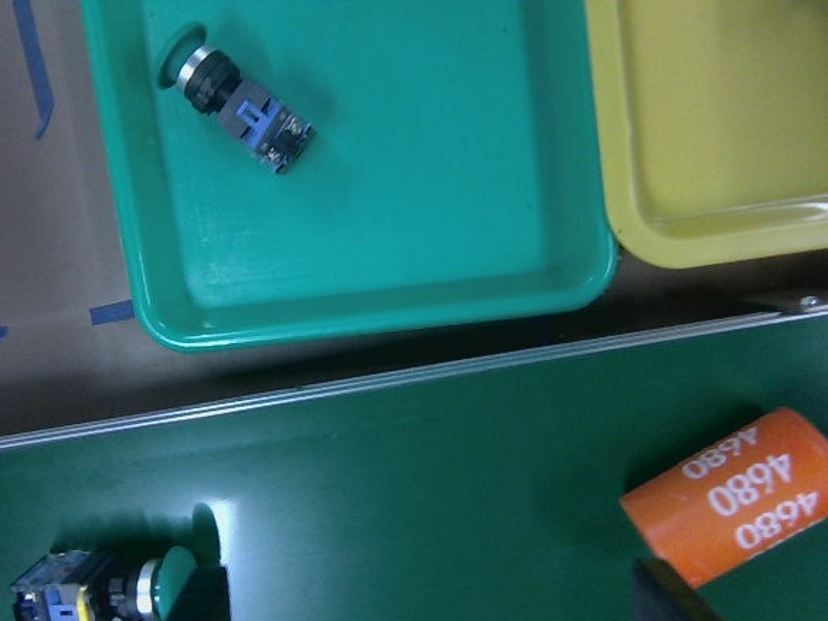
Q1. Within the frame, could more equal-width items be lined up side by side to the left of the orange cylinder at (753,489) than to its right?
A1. Yes

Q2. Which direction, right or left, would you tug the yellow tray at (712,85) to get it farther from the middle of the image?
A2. Right

